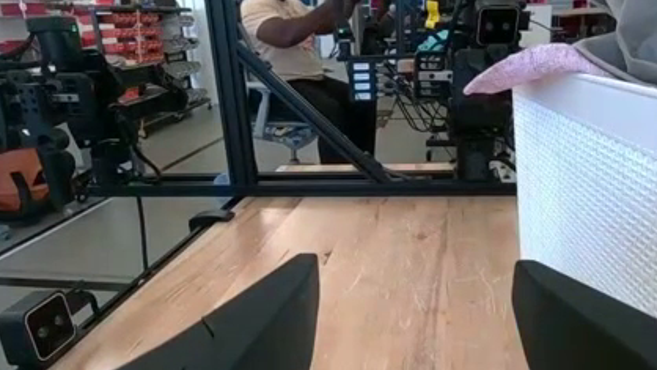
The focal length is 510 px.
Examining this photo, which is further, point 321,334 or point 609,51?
point 321,334

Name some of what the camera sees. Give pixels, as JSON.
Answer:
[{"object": "person", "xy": [283, 19]}]

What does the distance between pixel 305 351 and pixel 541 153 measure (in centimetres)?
23.8

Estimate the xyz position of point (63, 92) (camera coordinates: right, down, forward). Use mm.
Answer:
(-363, -127, 730)

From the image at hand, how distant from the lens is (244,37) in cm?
83.1

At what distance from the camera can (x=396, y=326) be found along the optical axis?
1.462 feet

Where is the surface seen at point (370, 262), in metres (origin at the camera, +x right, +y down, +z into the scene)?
(0.048, 0.088, 0.575)

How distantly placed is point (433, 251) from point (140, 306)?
12.67 inches

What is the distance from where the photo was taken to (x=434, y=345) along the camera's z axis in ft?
1.35

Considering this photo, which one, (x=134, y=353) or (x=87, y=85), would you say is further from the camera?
(x=87, y=85)

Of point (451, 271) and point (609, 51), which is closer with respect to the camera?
point (609, 51)

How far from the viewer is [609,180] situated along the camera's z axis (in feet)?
0.73

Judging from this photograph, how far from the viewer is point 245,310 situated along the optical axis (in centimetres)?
8.0

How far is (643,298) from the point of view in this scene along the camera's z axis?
20.9 centimetres

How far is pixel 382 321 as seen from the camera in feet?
1.49

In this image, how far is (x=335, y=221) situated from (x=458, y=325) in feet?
1.00

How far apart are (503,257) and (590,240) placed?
1.036 ft

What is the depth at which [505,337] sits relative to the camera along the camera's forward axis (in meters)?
0.41
